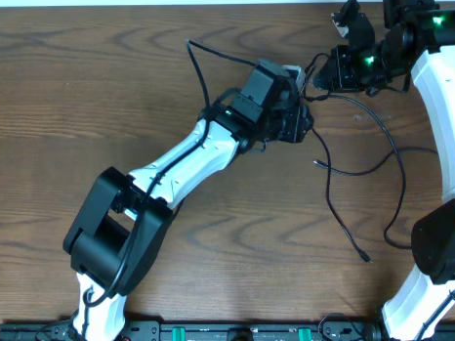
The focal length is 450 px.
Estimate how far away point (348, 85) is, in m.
0.669
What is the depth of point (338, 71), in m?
0.663
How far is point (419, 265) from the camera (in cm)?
52.2
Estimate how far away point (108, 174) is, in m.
0.487
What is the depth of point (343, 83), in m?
0.664
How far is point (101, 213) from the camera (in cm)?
48.5
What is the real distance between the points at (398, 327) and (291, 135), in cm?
33.5
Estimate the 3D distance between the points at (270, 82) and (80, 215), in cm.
32.6
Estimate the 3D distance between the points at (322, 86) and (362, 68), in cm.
10.2
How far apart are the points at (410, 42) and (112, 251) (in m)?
0.424
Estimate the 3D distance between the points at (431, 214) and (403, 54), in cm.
20.4
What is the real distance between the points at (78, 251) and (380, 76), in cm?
47.7
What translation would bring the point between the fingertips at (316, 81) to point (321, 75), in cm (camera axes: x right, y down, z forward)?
0.3, -0.6, -2.2
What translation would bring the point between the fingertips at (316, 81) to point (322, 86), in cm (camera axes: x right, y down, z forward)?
0.4, 1.2, -2.2
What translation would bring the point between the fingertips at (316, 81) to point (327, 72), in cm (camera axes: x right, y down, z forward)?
1.1, -1.0, -2.7
